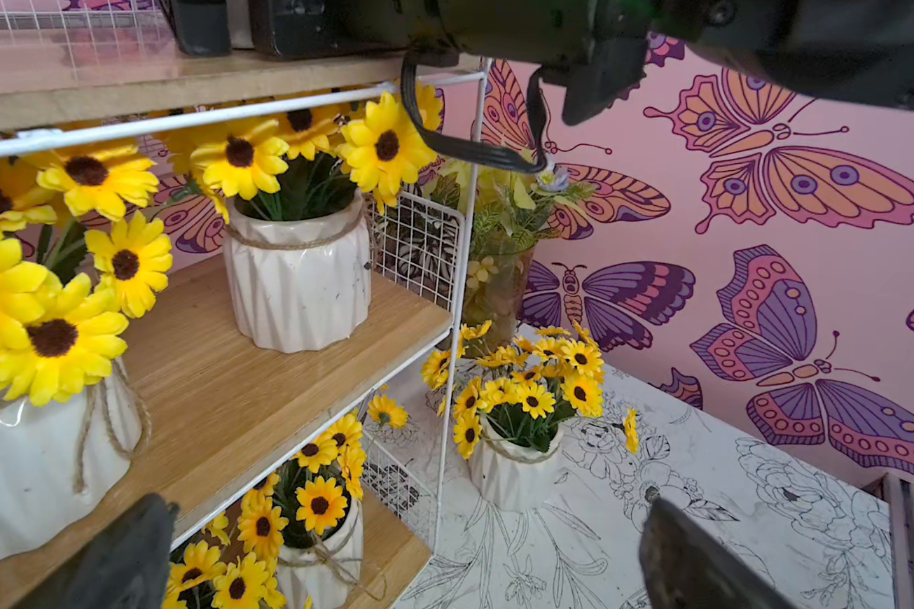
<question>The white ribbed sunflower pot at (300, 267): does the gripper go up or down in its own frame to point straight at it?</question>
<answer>Down.</answer>
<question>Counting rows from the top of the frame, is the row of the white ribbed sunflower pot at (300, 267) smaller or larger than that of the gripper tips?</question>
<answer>Smaller.</answer>
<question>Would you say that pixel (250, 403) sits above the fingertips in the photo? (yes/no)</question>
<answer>Yes.</answer>
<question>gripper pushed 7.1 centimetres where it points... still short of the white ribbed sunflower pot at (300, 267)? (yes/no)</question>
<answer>Yes.</answer>
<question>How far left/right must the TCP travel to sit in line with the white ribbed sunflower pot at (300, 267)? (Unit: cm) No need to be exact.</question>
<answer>Left 6 centimetres.</answer>
